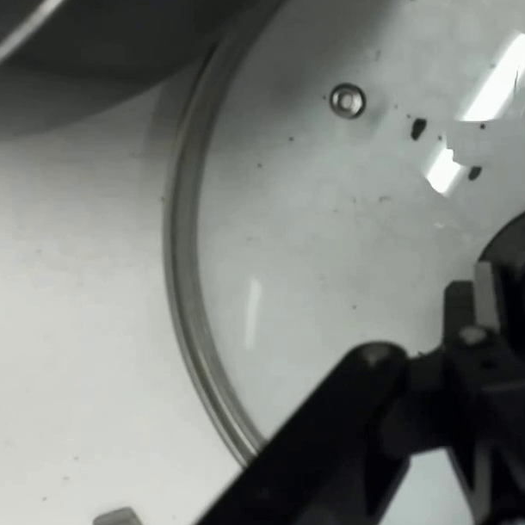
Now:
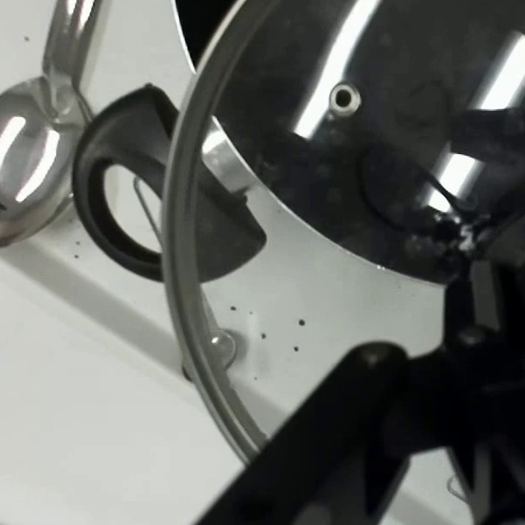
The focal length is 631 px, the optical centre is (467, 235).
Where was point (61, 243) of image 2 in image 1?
out of view
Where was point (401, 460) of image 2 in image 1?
on the gripper
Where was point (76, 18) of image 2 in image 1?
out of view
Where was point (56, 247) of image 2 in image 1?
out of view
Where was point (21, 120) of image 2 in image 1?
out of view
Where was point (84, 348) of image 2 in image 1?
out of view
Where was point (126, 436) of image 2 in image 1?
out of view
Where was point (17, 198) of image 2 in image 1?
out of view
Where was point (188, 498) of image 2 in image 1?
out of view
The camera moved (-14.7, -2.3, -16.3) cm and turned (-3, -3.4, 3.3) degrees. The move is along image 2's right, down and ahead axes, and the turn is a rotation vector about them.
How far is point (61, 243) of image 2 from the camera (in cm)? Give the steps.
In image 1: out of view, so can't triangulate
Depth ≈ 39.4 cm
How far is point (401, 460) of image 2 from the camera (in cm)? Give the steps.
In image 1: it moves with the camera, so can't triangulate
Depth ≈ 11.8 cm
